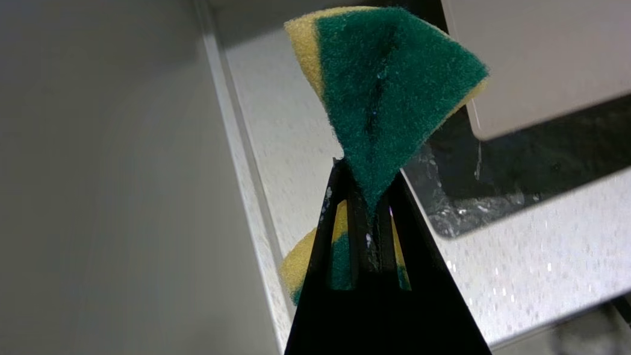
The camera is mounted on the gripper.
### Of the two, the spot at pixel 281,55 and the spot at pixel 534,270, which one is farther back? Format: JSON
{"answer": "spot at pixel 281,55"}

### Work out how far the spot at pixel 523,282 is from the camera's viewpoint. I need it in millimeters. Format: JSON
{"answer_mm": 340}

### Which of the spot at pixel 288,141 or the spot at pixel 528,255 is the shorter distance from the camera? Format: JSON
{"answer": "spot at pixel 528,255"}

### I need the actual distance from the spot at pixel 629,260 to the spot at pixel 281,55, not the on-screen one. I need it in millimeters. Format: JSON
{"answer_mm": 459}

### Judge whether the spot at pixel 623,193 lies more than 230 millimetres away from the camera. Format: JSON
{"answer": true}

